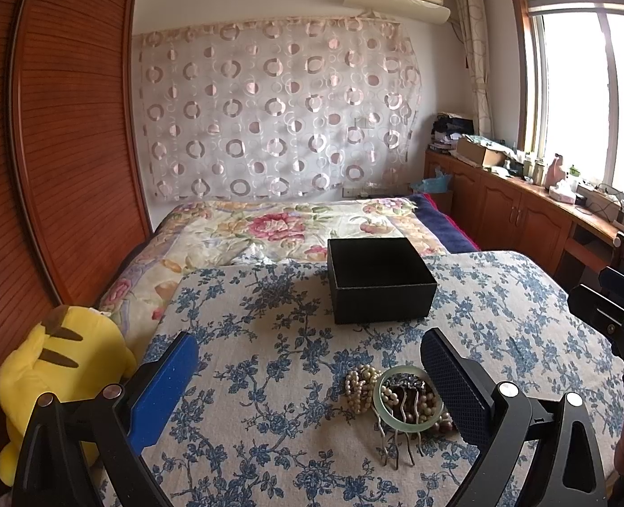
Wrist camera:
Quick one: depth of the spot at pixel 414,330?
[a] 17.7 cm
[b] 57.7 cm
[c] 32.0 cm
[d] 9.8 cm
[c]
checking depth order, the spot at pixel 208,377 or the spot at pixel 223,184 nearer the camera?
[a] the spot at pixel 223,184
[b] the spot at pixel 208,377
[b]
For this image, is the spot at pixel 470,370 less than 20 cm away from the camera?
[a] Yes
[b] No
[a]
The spot at pixel 217,290 is how far from the camera?
[a] 133.8 cm
[b] 39.9 cm
[c] 21.8 cm
[d] 73.0 cm
[b]
Tell me the distance from the viewpoint to the spot at pixel 256,365.
[a] 27.9 cm
[b] 16.9 cm
[a]
